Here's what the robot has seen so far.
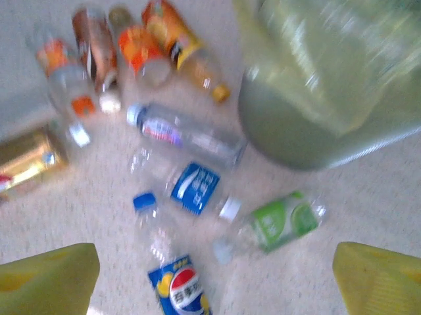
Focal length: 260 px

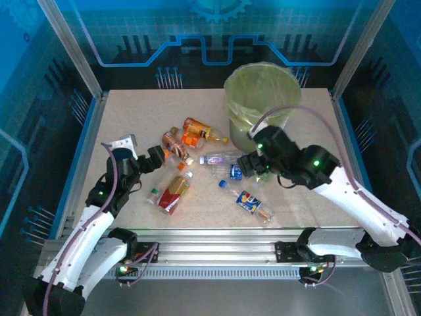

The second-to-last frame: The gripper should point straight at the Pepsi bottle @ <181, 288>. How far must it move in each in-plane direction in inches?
That's 1.5 inches to the left and 7.6 inches down.
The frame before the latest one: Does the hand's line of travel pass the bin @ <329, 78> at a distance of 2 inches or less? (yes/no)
No
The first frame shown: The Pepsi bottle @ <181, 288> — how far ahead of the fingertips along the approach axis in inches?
Roughly 5.1 inches ahead of the tips.
